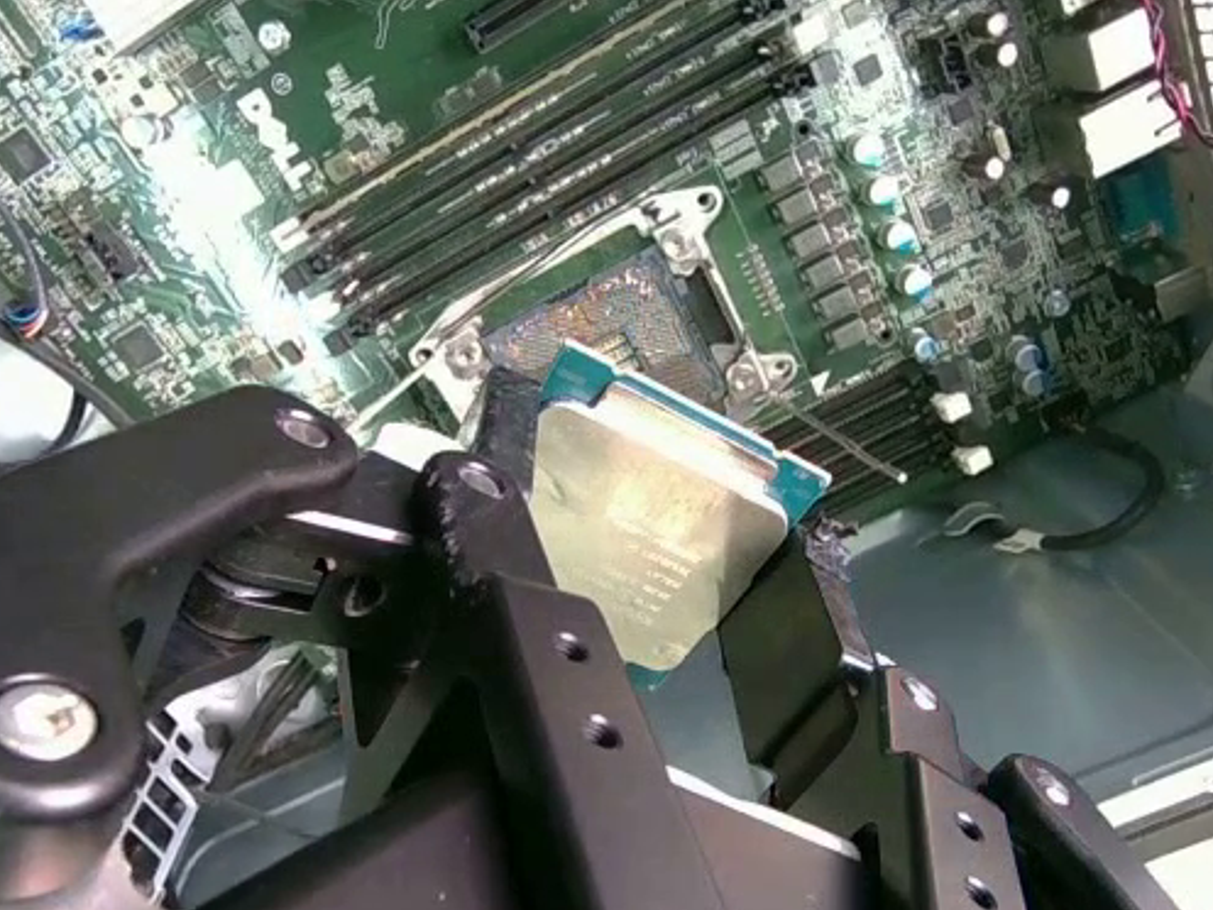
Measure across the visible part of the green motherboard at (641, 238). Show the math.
Actual span ~ 32.6 cm
Endpoints: (35, 238), (1167, 238)
Apparent span = 1167 - 35 = 1132 px
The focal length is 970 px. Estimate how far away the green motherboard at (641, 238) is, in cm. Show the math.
Distance from the camera = focal length * actual span / apparent span = 970 * 32.6 / 1132 = 27.9 cm
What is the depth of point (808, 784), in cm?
11.9
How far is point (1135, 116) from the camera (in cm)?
24.0
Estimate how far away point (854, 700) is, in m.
0.121
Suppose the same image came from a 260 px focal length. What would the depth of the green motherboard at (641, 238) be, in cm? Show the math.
Distance from the camera = focal length * actual span / apparent span = 260 * 32.6 / 1132 = 7.5 cm
